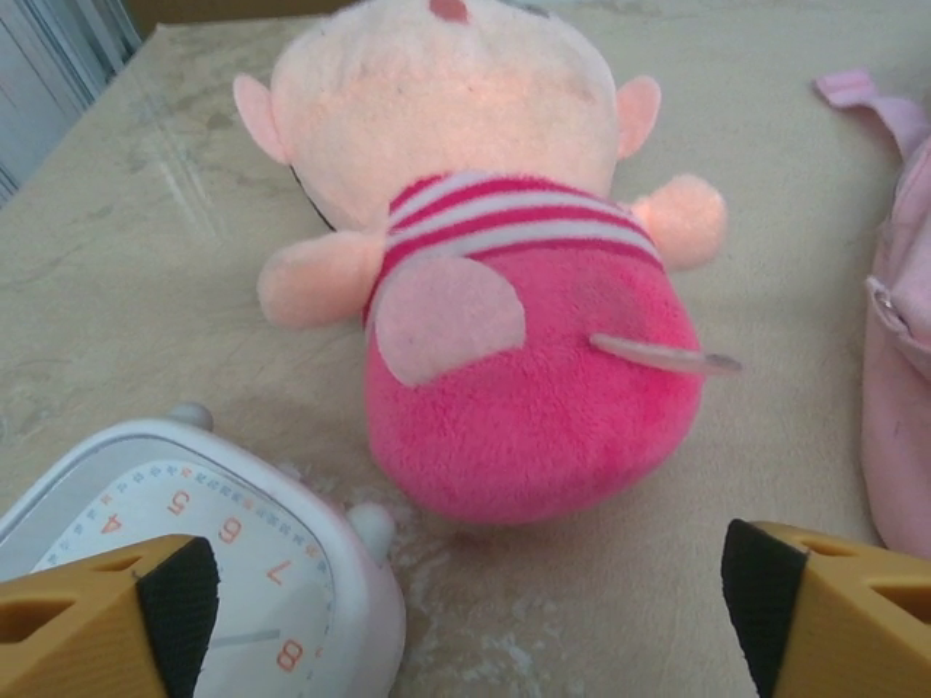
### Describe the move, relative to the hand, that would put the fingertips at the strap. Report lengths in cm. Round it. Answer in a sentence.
The fingertips will meet the strap after a gripper-frame move of 19 cm right, 6 cm up and 25 cm forward.

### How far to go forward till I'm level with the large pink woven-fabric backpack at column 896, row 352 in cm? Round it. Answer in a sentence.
To be level with the large pink woven-fabric backpack, the gripper must still advance 9 cm.

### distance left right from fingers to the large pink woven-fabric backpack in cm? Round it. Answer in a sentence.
The side offset from the fingertips to the large pink woven-fabric backpack works out to 13 cm right.

